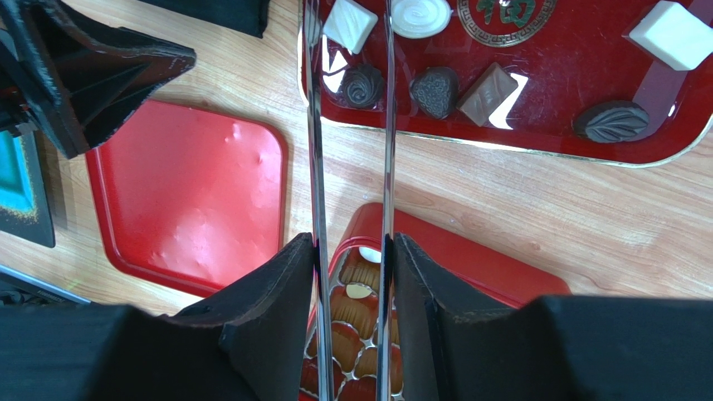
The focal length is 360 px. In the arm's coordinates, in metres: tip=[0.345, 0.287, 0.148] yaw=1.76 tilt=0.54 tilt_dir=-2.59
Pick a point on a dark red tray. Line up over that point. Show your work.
Dark red tray: pixel (582, 65)
Where the gripper would land: (388, 158)
Error right in the picture ≈ 0.116 m
Error up in the picture ≈ 0.065 m
Picture right, in the arm's axes = (cos(yaw), sin(yaw)) = (cos(1.76), sin(1.76)) = (-0.188, 0.982)
Picture up, in the arm's axes = (-sin(yaw), cos(yaw)) = (-0.982, -0.188)
Move = error right × picture right + error up × picture up = 0.116 × (-0.188, 0.982) + 0.065 × (-0.982, -0.188) = (-0.086, 0.102) m
New position = tip + move = (0.345, 0.287) + (-0.086, 0.102) = (0.259, 0.389) m
Length of the move = √((-0.086)² + 0.102²) = 0.133 m
Already lined up (within 0.02 m)? 0.133 ≥ 0.02, so no
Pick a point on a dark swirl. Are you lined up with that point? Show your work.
Dark swirl: pixel (362, 82)
Where the gripper would land: (388, 158)
Error right in the picture ≈ -0.015 m
Error up in the picture ≈ 0.055 m
Picture right, in the arm's axes = (cos(yaw), sin(yaw)) = (cos(1.76), sin(1.76)) = (-0.188, 0.982)
Picture up, in the arm's axes = (-sin(yaw), cos(yaw)) = (-0.982, -0.188)
Move = error right × picture right + error up × picture up = -0.015 × (-0.188, 0.982) + 0.055 × (-0.982, -0.188) = (-0.051, -0.025) m
New position = tip + move = (0.345, 0.287) + (-0.051, -0.025) = (0.294, 0.262) m
Length of the move = √((-0.051)² + (-0.025)²) = 0.057 m
Lined up (within 0.02 m)? 0.057 ≥ 0.02, so no
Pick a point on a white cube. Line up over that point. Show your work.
White cube: pixel (672, 34)
Where the gripper would land: (388, 158)
Error right in the picture ≈ 0.149 m
Error up in the picture ≈ 0.080 m
Picture right, in the arm's axes = (cos(yaw), sin(yaw)) = (cos(1.76), sin(1.76)) = (-0.188, 0.982)
Picture up, in the arm's axes = (-sin(yaw), cos(yaw)) = (-0.982, -0.188)
Move = error right × picture right + error up × picture up = 0.149 × (-0.188, 0.982) + 0.080 × (-0.982, -0.188) = (-0.107, 0.131) m
New position = tip + move = (0.345, 0.287) + (-0.107, 0.131) = (0.238, 0.418) m
Length of the move = √((-0.107)² + 0.131²) = 0.169 m
Already lined up (within 0.02 m)? 0.169 ≥ 0.02, so no
